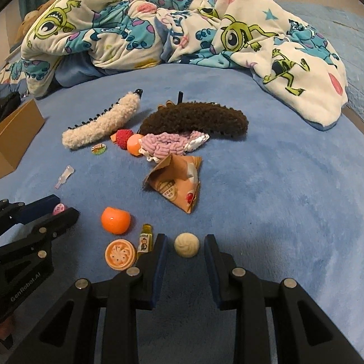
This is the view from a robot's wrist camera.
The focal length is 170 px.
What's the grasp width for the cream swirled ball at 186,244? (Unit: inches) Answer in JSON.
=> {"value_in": 0.7}
